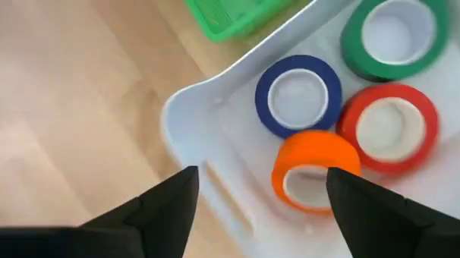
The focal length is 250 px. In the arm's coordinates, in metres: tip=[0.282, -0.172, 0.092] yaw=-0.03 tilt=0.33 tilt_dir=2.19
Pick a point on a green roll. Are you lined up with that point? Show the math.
Green roll: at (395, 33)
Spot straight below the gripper: (276, 152)
Offset right in the picture ≈ 0.078 m
Offset up in the picture ≈ 0.082 m
Picture right, in the arm's axes = (cos(yaw), sin(yaw)) = (cos(-0.03), sin(-0.03)) = (1.000, -0.030)
Picture up, in the arm's axes = (-sin(yaw), cos(yaw)) = (0.030, 1.000)
Move = offset right * picture right + offset up * picture up = 0.078 * (1.000, -0.030) + 0.082 * (0.030, 1.000) = (0.080, 0.080) m
Goal = tip + move = (0.282, -0.172) + (0.080, 0.080) = (0.362, -0.092) m
Distance to move = sqrt(0.080^2 + 0.080^2) = 0.113 m
Lined up (within 0.02 m)? 0.113 >= 0.02, so no
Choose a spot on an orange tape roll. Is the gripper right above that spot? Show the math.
Orange tape roll: at (314, 151)
Spot straight below the gripper: (276, 152)
Offset right in the picture ≈ 0.025 m
Offset up in the picture ≈ 0.004 m
Picture right, in the arm's axes = (cos(yaw), sin(yaw)) = (cos(-0.03), sin(-0.03)) = (1.000, -0.030)
Picture up, in the arm's axes = (-sin(yaw), cos(yaw)) = (0.030, 1.000)
Move = offset right * picture right + offset up * picture up = 0.025 * (1.000, -0.030) + 0.004 * (0.030, 1.000) = (0.025, 0.003) m
Goal = tip + move = (0.282, -0.172) + (0.025, 0.003) = (0.307, -0.169) m
Distance to move = sqrt(0.025^2 + 0.003^2) = 0.025 m
Lined up (within 0.02 m)? 0.025 >= 0.02, so no
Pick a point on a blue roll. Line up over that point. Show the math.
Blue roll: at (306, 64)
Spot straight below the gripper: (276, 152)
Offset right in the picture ≈ 0.019 m
Offset up in the picture ≈ 0.062 m
Picture right, in the arm's axes = (cos(yaw), sin(yaw)) = (cos(-0.03), sin(-0.03)) = (1.000, -0.030)
Picture up, in the arm's axes = (-sin(yaw), cos(yaw)) = (0.030, 1.000)
Move = offset right * picture right + offset up * picture up = 0.019 * (1.000, -0.030) + 0.062 * (0.030, 1.000) = (0.021, 0.061) m
Goal = tip + move = (0.282, -0.172) + (0.021, 0.061) = (0.303, -0.111) m
Distance to move = sqrt(0.021^2 + 0.061^2) = 0.065 m
Lined up before moving (within 0.02 m)? 0.065 >= 0.02, so no
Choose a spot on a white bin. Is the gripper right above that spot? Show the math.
White bin: at (215, 133)
Spot straight below the gripper: (276, 152)
Offset right in the picture ≈ -0.056 m
Offset up in the picture ≈ 0.009 m
Picture right, in the arm's axes = (cos(yaw), sin(yaw)) = (cos(-0.03), sin(-0.03)) = (1.000, -0.030)
Picture up, in the arm's axes = (-sin(yaw), cos(yaw)) = (0.030, 1.000)
Move = offset right * picture right + offset up * picture up = -0.056 * (1.000, -0.030) + 0.009 * (0.030, 1.000) = (-0.056, 0.011) m
Goal = tip + move = (0.282, -0.172) + (-0.056, 0.011) = (0.226, -0.161) m
Distance to move = sqrt((-0.056)^2 + 0.011^2) = 0.057 m
Lined up (within 0.02 m)? 0.057 >= 0.02, so no
